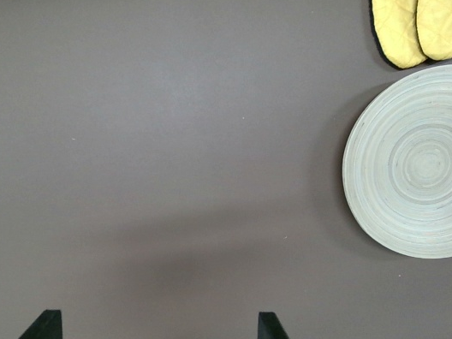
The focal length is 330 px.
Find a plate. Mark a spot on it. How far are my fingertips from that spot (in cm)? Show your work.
Where the fingertips would meet: at (161, 318), depth ≈ 16.4 cm
Plate: at (399, 150), depth ≈ 52.4 cm
Ahead = object depth - fingertip depth = 52.4 - 16.4 = 36.0 cm
Right of the fingertips ≈ 35.6 cm
Down from the fingertips ≈ -13.0 cm
Distance = √(ahead² + right² + down²) = √(36.0² + 35.6² + (-13.0)²) = 52.3 cm
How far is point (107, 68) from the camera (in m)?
0.527
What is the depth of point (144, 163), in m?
0.548
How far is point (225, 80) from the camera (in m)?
0.527
